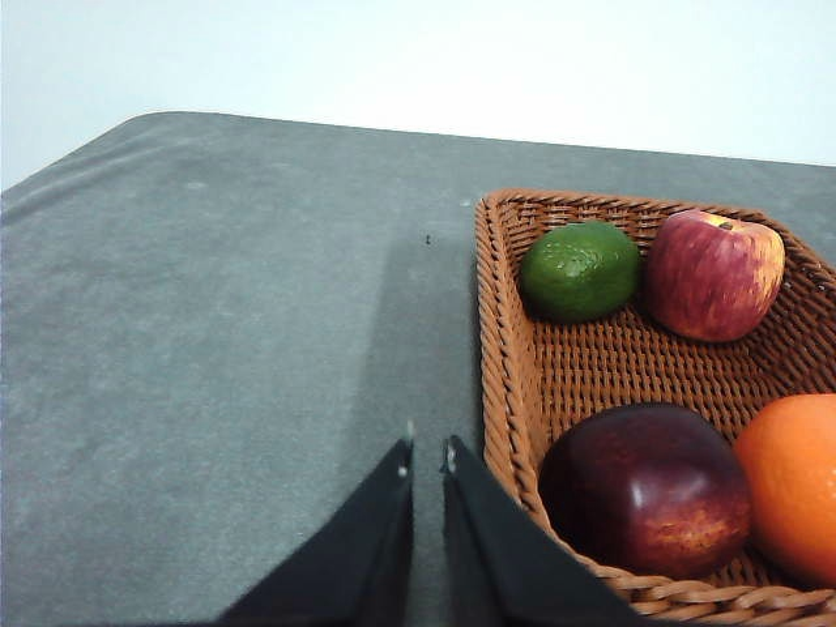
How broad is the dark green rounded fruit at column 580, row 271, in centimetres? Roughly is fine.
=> The dark green rounded fruit at column 580, row 271: about 7 cm.
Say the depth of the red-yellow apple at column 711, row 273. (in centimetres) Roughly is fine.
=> Approximately 32 cm.
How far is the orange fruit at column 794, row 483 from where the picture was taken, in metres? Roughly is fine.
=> That's 0.20 m.
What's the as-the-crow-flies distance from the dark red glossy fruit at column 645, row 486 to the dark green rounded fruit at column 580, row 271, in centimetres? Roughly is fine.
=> 16 cm or so.
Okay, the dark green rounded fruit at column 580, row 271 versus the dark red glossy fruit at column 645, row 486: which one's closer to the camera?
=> The dark red glossy fruit is in front.
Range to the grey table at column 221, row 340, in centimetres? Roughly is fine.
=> Estimated at 34 cm.
